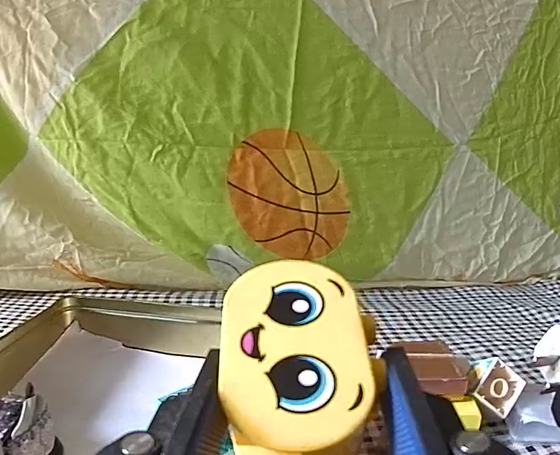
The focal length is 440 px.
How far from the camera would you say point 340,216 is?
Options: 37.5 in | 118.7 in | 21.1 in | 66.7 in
21.1 in
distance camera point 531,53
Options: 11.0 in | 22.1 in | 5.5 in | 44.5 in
22.1 in
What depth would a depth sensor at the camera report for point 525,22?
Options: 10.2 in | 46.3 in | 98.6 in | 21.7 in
21.7 in
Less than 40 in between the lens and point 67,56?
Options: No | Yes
Yes
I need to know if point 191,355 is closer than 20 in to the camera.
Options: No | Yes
Yes
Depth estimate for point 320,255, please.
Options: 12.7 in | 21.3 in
21.3 in
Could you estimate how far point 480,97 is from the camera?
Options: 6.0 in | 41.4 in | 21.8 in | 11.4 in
21.8 in
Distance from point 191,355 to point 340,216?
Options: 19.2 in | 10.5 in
10.5 in
